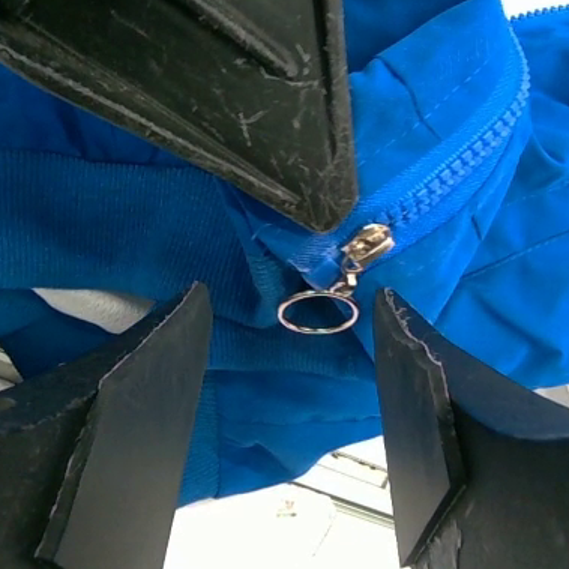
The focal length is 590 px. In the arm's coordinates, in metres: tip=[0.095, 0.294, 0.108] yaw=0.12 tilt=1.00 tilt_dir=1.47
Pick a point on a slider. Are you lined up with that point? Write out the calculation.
Slider: pixel (364, 243)
Going straight down, the gripper lands at: (291, 304)
Offset right in the image ≈ 0.011 m
Offset up in the image ≈ 0.014 m
Image right, in the arm's axes = (cos(yaw), sin(yaw)) = (cos(0.12), sin(0.12)) = (0.993, 0.120)
Image up, in the arm's axes = (-sin(yaw), cos(yaw)) = (-0.120, 0.993)
Move = offset right × image right + offset up × image up = 0.011 × (0.993, 0.120) + 0.014 × (-0.120, 0.993) = (0.009, 0.015) m
New position = tip + move = (0.095, 0.294) + (0.009, 0.015) = (0.104, 0.309) m
Distance to move = √(0.009² + 0.015²) = 0.017 m
Lined up (within 0.02 m)? 0.017 < 0.02, so yes
